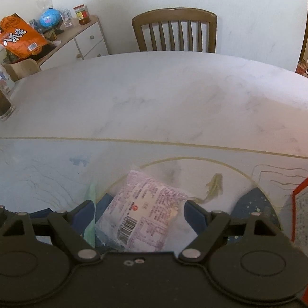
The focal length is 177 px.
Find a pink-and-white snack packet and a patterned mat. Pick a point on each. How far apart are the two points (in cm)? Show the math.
Pink-and-white snack packet: at (144, 211), depth ~ 15.6 cm
Patterned mat: at (32, 175), depth ~ 26.4 cm
Offset across the image ~ 19.0 cm
Depth offset = 26.4 - 15.6 = 10.8 cm
Distance = sqrt(offset across the image**2 + depth offset**2) = sqrt(19.0**2 + 10.8**2) = 21.9 cm
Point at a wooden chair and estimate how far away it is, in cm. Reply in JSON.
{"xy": [174, 15], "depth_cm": 67.2}
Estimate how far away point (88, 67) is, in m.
0.427
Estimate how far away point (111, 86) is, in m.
0.347
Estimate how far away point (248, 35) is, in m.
0.670
